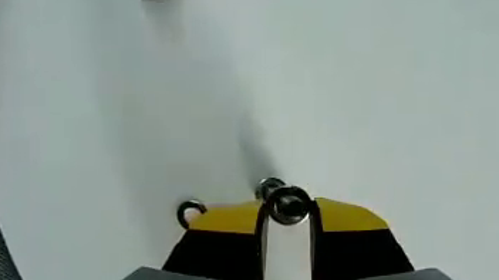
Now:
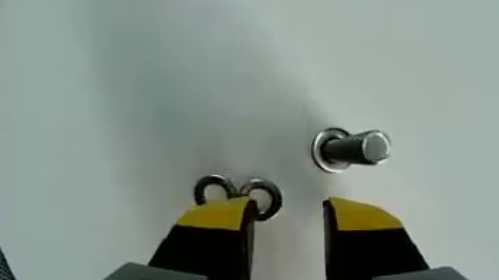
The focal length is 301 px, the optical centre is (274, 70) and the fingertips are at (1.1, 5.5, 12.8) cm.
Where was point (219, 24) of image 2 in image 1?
[206, 80]
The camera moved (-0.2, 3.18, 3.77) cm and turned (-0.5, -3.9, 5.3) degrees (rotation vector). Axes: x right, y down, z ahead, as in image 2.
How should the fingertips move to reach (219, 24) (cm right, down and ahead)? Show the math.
Match in image 1: (206, 80)
Lens distortion: small
With the camera's turn undone = (206, 80) rotated by (0.5, 3.9, -5.3) degrees = (228, 82)
Disparity in y = 82 − 24 = 58 px
Pixels from centre = 82 − 70 = 12 px
Depth = (focal length × move down − pixels from centre × move ahead) / disparity = (301 × 3.18 − 12 × 3.77) / 58 = (957.18 − 45.24) / 58 = 911.94 / 58 = 15.7 cm
Right of the camera = (x − centre x) × depth / focal length = (219 − 274) × 15.7 / 301 = -2.9 cm
Down from the camera = (y − centre y) × depth / focal length = (24 − 70) × 15.7 / 301 = -2.4 cm
Offset = (right, down, depth) − fingertips = (-2.9, -2.4, 15.7) − (1.1, 5.5, 12.8) = (-4.0, -7.9, 2.9) cm
Would the fingertips close on that exact spot? no
